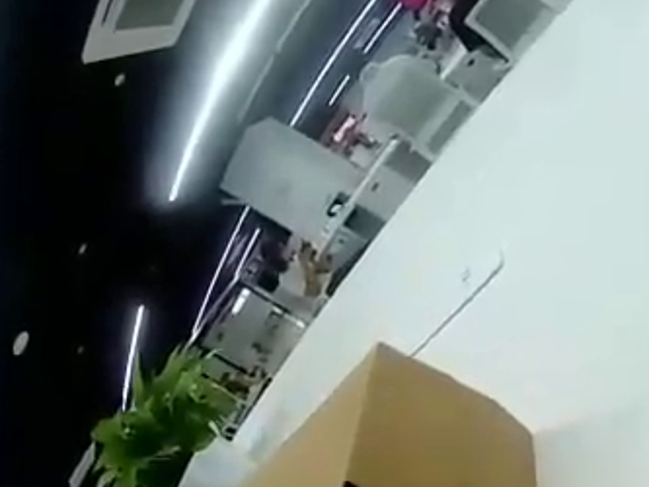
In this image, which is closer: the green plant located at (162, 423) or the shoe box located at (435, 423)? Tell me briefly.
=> The shoe box is the nearer one.
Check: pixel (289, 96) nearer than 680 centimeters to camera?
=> yes
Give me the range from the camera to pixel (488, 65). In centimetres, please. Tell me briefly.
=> Roughly 224.5 centimeters.
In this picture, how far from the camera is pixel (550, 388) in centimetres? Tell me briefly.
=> Close to 17.3 centimeters.
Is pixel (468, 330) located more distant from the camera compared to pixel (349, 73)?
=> no
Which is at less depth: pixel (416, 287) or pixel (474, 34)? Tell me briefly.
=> Should be pixel (416, 287).
